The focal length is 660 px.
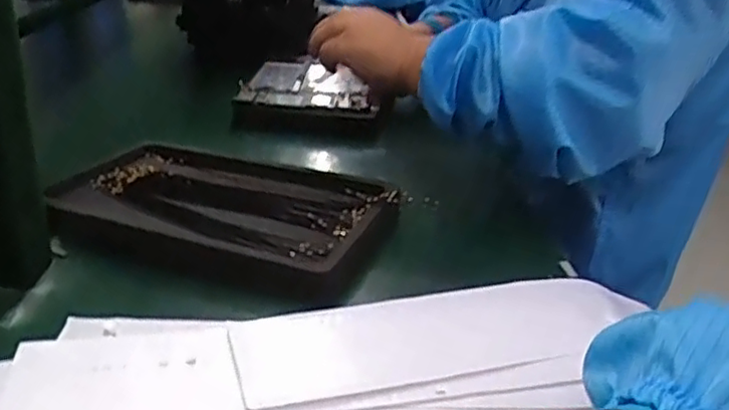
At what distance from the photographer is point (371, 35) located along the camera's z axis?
0.577m

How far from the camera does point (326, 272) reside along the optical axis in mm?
403

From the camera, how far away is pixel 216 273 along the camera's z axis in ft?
1.377

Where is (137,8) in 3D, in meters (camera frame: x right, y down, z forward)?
(-0.578, -0.499, 1.670)

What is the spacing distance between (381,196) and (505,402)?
8.01 inches

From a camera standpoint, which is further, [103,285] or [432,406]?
[103,285]

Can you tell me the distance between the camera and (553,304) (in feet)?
1.417

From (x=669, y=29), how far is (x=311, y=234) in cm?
30.7

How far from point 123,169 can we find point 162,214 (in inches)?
3.61

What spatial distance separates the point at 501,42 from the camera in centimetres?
49.8

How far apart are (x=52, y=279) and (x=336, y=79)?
17.08 inches

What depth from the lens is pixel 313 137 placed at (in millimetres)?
691

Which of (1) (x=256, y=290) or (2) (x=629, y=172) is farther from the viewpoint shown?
(2) (x=629, y=172)

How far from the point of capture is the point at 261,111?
0.704 m

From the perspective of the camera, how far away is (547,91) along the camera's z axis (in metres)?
0.479

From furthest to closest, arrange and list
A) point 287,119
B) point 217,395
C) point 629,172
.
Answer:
point 287,119 > point 629,172 > point 217,395

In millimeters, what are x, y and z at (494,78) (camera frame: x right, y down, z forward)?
(98, -95, 496)

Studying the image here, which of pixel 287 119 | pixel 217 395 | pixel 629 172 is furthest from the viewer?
pixel 287 119

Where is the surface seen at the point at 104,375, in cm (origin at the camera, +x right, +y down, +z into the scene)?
(-13.1, 8.6, 33.1)

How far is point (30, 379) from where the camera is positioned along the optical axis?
12.70 inches

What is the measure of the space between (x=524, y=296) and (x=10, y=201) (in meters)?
0.320

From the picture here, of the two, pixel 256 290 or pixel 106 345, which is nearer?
pixel 106 345

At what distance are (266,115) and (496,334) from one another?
391mm
